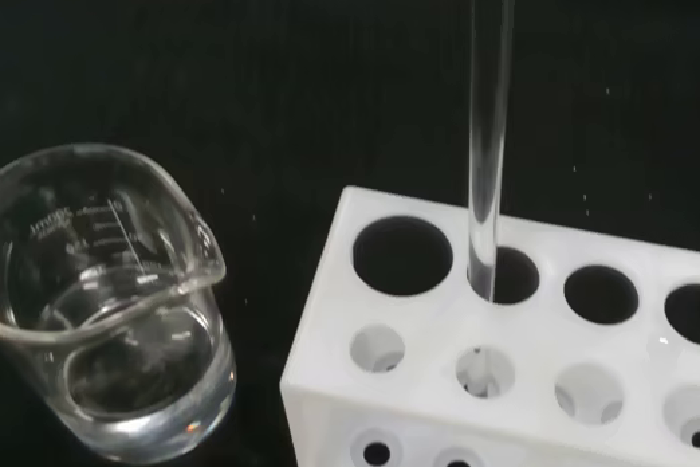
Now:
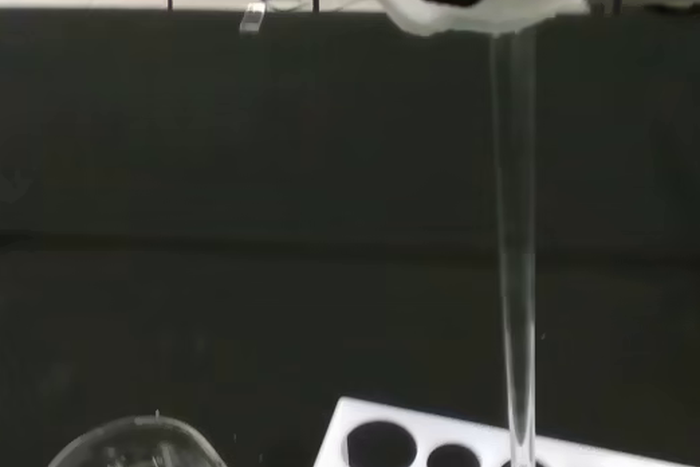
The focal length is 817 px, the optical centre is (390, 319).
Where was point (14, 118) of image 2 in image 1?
out of view
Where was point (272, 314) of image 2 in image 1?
[268, 45]
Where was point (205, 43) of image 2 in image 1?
out of view
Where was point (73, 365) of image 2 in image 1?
[21, 95]
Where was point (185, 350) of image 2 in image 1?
[159, 84]
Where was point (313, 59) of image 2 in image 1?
out of view
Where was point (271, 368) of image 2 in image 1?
[265, 112]
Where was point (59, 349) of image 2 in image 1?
[5, 75]
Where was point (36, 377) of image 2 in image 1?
out of view
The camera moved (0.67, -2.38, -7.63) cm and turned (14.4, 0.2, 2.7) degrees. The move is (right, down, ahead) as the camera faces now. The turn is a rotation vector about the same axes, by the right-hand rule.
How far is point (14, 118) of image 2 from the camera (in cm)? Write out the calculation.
Match in image 1: out of view, so can't triangulate
Depth by eye ≈ 65.0 cm
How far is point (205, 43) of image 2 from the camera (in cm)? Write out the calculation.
Match in image 1: out of view, so can't triangulate
Depth by eye ≈ 73.2 cm
